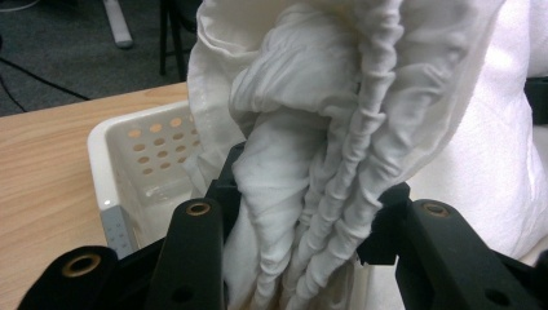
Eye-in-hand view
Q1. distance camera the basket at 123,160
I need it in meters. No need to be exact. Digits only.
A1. 0.21

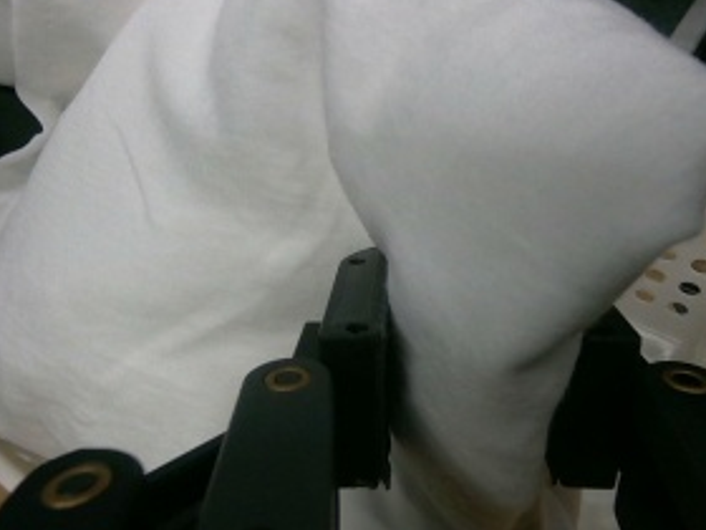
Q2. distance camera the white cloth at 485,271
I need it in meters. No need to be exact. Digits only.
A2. 0.07

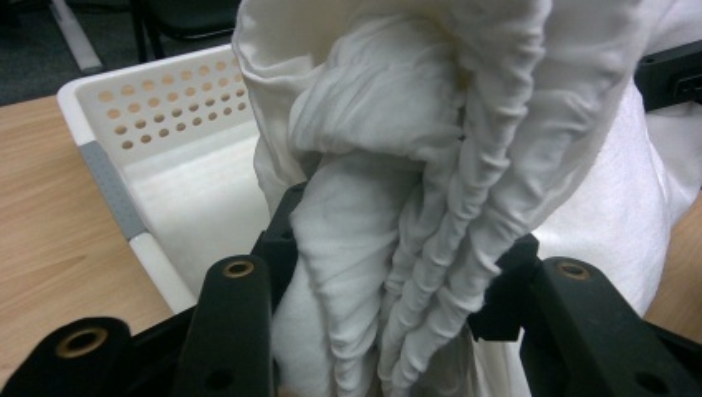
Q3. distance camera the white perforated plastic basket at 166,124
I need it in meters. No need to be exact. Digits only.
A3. 0.30

